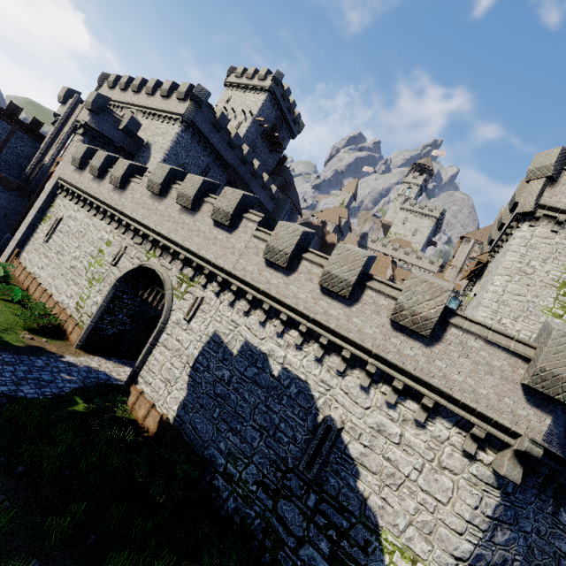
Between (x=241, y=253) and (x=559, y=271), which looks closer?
(x=241, y=253)

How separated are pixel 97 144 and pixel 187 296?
25.2 meters

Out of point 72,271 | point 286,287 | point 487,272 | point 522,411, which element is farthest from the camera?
point 487,272

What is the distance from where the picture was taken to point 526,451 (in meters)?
7.79

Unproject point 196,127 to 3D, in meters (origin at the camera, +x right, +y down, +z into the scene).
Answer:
(-9.27, -16.68, 30.42)

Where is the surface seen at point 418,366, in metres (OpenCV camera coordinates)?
(4.55, 2.80, 9.49)

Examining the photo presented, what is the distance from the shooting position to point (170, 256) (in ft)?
52.4

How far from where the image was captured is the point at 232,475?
11.4 m

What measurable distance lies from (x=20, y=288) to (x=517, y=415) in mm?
28701

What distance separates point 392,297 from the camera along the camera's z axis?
1044 centimetres

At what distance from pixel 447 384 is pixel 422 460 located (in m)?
2.61

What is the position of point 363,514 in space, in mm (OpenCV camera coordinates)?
(2647, 7648, 9359)

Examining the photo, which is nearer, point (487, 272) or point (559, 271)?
point (559, 271)

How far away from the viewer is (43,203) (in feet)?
75.3

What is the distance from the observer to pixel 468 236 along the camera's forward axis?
155 ft

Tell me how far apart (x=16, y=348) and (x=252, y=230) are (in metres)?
13.0

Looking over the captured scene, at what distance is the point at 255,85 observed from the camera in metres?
44.9

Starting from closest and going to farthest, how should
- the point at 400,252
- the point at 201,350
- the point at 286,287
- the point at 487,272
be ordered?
the point at 286,287
the point at 201,350
the point at 487,272
the point at 400,252

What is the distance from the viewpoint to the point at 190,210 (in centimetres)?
1583

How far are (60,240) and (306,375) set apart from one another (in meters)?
21.3

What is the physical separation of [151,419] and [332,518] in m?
8.89

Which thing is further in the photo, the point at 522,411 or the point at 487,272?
the point at 487,272

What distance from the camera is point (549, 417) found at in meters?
7.98
